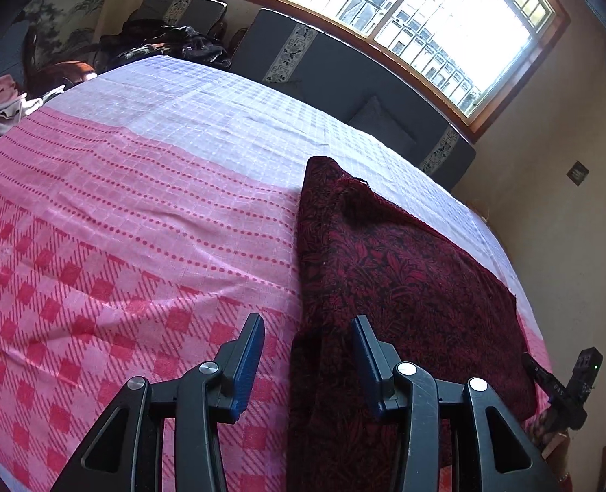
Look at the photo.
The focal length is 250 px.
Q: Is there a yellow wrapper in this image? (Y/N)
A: N
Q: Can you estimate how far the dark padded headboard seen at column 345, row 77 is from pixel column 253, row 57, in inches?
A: 19.2
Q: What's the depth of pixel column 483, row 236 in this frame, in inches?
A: 26.3
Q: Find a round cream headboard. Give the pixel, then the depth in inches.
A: no round cream headboard visible
